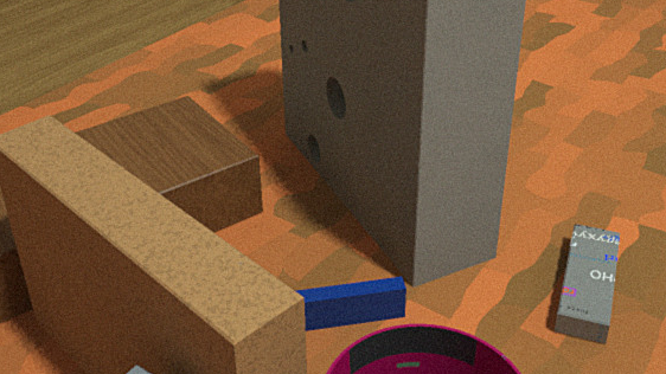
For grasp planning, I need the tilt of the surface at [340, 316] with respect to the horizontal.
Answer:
90 degrees.
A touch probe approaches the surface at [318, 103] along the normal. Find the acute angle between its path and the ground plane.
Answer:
0 degrees.
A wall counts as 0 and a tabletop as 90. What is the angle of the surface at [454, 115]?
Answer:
0 degrees.
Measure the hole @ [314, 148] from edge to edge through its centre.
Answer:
2 cm.
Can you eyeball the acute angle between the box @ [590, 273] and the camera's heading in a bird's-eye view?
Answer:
21 degrees.
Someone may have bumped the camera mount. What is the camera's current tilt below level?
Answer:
36 degrees.
